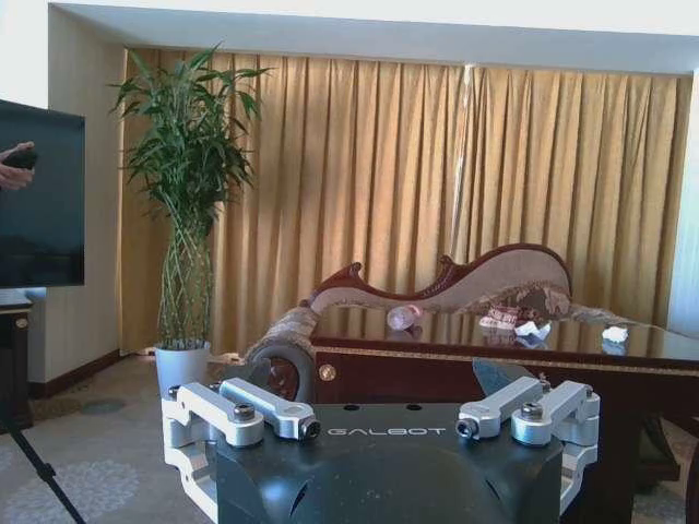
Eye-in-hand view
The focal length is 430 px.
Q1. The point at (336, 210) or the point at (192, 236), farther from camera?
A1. The point at (336, 210).

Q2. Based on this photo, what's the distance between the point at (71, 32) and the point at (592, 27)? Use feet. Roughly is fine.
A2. 10 ft.

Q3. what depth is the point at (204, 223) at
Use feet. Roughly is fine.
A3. 9 ft.

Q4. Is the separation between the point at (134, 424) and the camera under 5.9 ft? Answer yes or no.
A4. No.

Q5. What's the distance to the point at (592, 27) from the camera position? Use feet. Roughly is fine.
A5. 8 ft.

